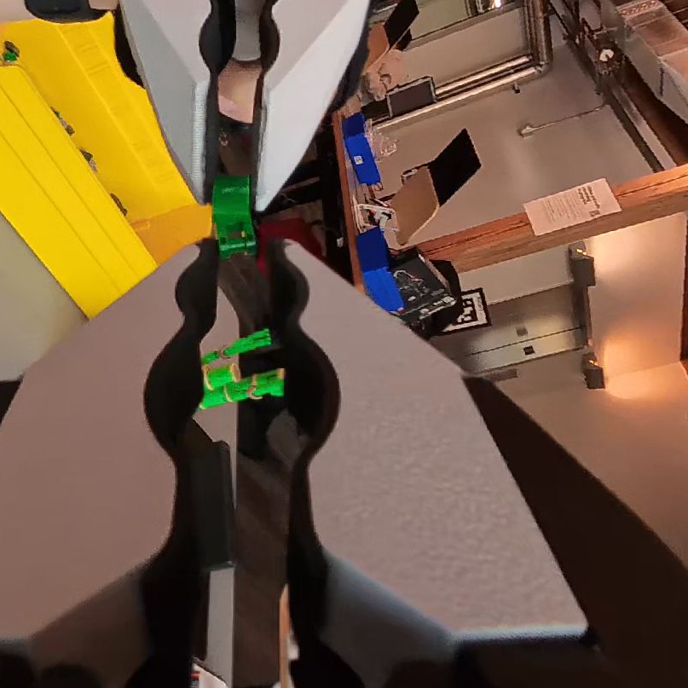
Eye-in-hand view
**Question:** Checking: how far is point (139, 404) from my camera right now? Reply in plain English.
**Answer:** It's about 8.9 centimeters away.

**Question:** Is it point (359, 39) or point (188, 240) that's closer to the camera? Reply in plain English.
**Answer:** Point (359, 39), by the look of it.

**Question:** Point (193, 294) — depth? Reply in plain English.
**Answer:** Looks like 11.4 centimeters.

